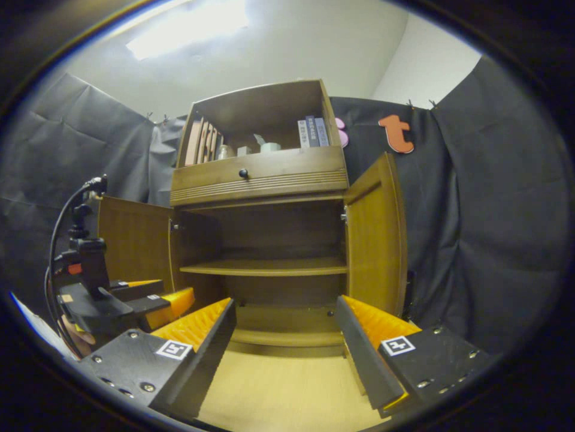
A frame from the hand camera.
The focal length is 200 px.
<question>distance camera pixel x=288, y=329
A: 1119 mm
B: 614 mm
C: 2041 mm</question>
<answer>B</answer>
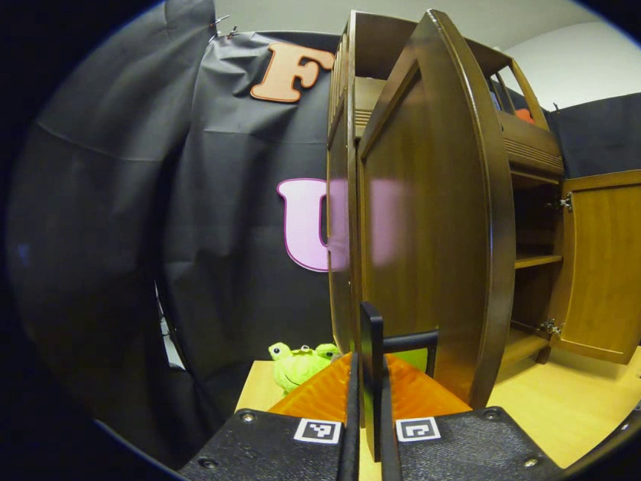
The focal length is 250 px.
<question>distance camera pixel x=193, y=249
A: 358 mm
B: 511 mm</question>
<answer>B</answer>
